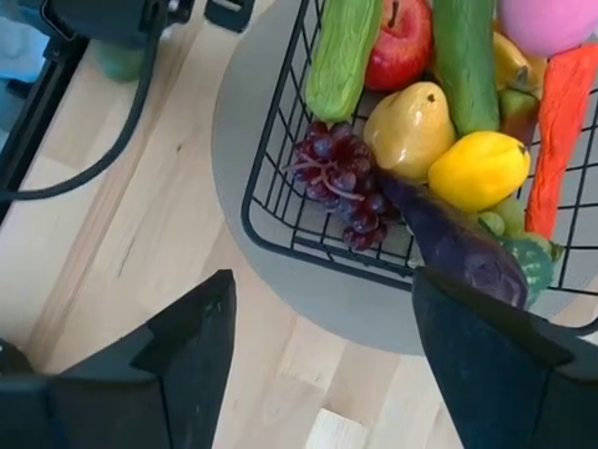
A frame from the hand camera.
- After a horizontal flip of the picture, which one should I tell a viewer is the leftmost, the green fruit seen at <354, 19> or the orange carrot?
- the orange carrot
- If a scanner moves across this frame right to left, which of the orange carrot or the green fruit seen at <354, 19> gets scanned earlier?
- the orange carrot
